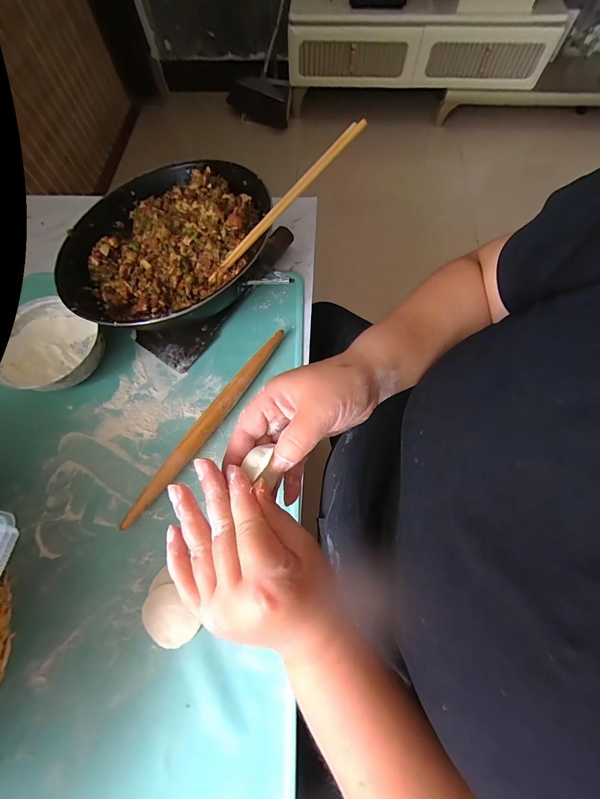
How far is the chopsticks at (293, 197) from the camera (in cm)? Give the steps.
Edges: (365, 119), (209, 281)
Actual span ~ 28.0 cm
Span in the image = sqrt((365 - 209)**2 + (281 - 119)**2) = 225 px
Focal length ~ 300 px
Distance = focal length * actual span / span in the image = 300 * 28.0 / 225 = 37.3 cm
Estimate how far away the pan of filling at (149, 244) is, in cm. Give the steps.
Edges: (63, 243), (263, 243)
Actual span ~ 30.5 cm
Span in the image = 263 - 63 = 200 px
Distance = focal length * actual span / span in the image = 300 * 30.5 / 200 = 45.8 cm
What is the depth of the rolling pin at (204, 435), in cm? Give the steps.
Edges: (282, 330), (122, 531)
Actual span ~ 35.0 cm
Span in the image = sqrt((282 - 122)**2 + (531 - 330)**2) = 257 px
Distance = focal length * actual span / span in the image = 300 * 35.0 / 257 = 40.9 cm
